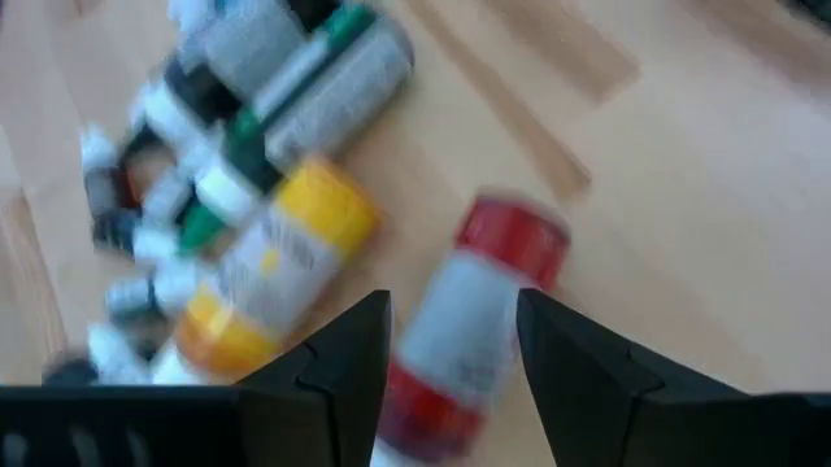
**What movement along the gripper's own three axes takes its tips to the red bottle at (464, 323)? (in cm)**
Right 0.3 centimeters, then down 1.0 centimeters, then forward 0.9 centimeters

